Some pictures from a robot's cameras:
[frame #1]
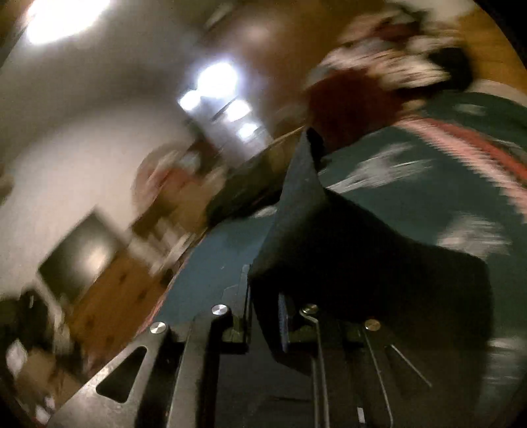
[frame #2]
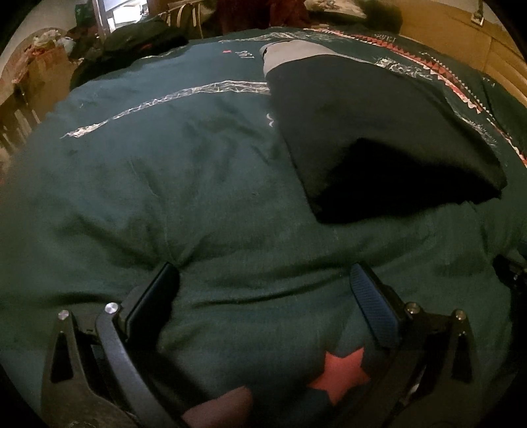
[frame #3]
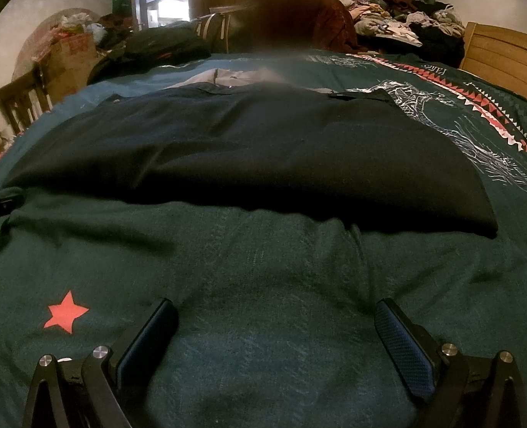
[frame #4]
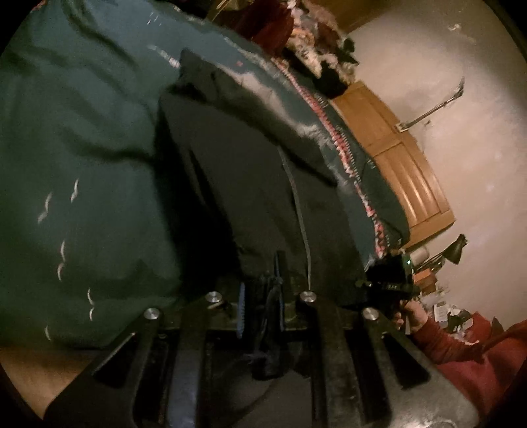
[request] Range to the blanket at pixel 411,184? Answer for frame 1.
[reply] about 0.427 meters
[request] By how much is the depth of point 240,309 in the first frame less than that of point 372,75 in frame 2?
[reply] 0.071 meters
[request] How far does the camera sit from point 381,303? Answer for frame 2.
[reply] about 0.067 meters
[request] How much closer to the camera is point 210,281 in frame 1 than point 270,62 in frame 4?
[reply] 0.283 meters
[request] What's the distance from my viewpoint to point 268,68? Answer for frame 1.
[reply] about 1.443 meters
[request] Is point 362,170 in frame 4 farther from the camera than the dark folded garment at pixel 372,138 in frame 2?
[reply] yes
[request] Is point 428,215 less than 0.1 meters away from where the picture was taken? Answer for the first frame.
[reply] no
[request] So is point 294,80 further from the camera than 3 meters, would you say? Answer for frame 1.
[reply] no
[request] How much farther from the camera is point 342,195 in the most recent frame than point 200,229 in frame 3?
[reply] 0.488 meters
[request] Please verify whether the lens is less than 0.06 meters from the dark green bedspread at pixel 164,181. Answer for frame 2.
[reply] no
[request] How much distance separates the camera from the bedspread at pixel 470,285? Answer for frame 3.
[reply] about 0.083 meters
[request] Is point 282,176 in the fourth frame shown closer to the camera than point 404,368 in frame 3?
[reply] no
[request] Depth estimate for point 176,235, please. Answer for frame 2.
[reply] about 0.101 meters
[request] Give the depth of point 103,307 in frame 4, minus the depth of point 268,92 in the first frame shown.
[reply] -1.472 meters
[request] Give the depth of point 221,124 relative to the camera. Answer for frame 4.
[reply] about 0.258 meters
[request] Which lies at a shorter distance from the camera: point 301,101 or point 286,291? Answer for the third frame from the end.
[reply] point 286,291
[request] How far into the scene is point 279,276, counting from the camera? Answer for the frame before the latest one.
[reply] about 0.095 meters
